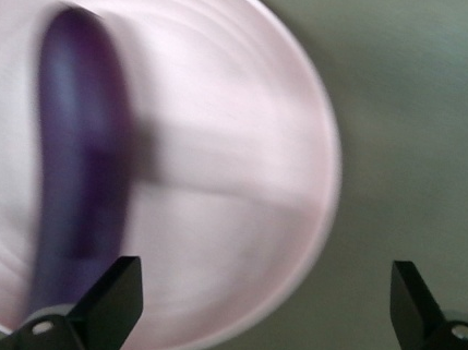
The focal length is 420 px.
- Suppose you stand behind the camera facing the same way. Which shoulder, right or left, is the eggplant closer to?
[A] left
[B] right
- A
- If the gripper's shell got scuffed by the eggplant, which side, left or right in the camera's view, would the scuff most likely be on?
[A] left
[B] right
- A
